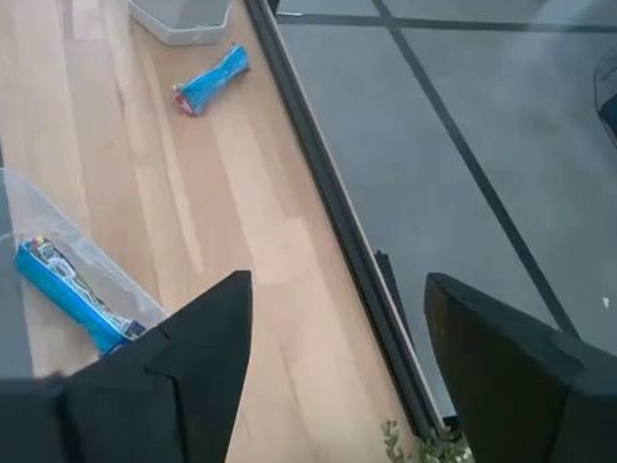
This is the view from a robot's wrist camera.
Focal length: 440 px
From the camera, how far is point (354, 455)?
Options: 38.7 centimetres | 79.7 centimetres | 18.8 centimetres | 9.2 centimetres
38.7 centimetres
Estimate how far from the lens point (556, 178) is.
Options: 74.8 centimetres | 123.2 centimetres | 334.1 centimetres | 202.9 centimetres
202.9 centimetres
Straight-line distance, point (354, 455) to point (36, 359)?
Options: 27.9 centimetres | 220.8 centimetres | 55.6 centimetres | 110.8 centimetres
27.9 centimetres
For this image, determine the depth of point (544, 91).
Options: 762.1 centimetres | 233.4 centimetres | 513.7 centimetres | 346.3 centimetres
233.4 centimetres
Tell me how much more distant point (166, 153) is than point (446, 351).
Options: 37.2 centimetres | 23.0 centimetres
37.2 centimetres
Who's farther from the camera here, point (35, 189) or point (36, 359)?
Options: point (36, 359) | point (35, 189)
point (35, 189)
